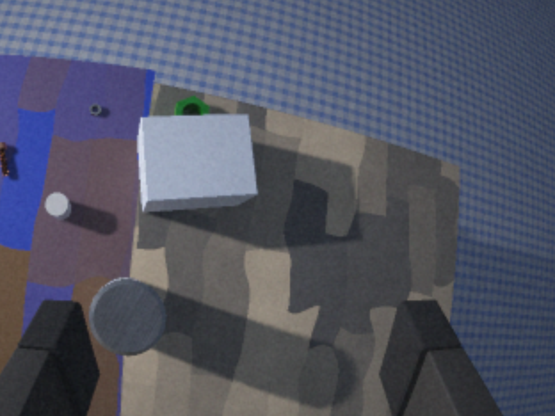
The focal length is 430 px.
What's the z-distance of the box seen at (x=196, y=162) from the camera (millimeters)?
419

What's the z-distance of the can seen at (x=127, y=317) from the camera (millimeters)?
334

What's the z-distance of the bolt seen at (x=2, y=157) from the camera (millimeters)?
410

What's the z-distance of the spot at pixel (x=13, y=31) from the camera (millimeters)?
1158

